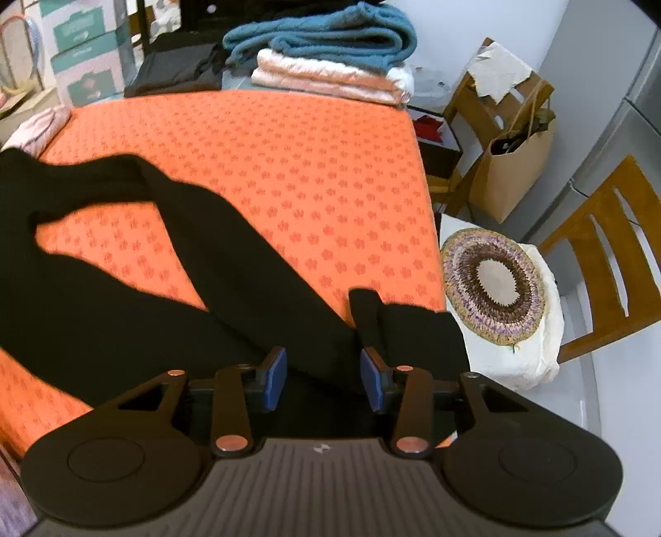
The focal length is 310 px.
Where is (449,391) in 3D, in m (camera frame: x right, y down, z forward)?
(0.037, 0.033, 0.082)

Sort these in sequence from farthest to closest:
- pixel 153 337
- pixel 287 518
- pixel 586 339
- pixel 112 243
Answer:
pixel 586 339 → pixel 112 243 → pixel 153 337 → pixel 287 518

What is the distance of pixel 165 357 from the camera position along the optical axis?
0.710 feet

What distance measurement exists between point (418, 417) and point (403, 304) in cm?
19.4

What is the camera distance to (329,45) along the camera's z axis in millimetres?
392

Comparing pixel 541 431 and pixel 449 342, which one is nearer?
pixel 541 431

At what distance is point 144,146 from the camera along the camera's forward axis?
13.78 inches

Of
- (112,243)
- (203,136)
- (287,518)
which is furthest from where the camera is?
(203,136)

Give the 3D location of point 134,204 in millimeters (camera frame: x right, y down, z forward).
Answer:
(-220, -87, 295)

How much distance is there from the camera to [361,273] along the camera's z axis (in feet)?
0.928

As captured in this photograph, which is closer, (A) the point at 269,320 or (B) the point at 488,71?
(A) the point at 269,320

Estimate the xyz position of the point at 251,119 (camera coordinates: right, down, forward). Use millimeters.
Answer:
(-109, -235, 398)

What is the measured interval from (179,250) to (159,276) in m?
0.031

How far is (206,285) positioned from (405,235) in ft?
0.670

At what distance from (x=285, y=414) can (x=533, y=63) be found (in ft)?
4.779

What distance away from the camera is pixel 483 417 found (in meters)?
0.061

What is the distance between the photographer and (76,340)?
20.5 cm

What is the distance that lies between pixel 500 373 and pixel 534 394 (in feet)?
2.139

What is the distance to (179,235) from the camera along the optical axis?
0.274 m

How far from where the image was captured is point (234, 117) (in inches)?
15.63

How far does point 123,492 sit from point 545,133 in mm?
1045

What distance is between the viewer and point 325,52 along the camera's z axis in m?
0.398

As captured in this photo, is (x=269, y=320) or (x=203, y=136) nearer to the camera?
(x=269, y=320)
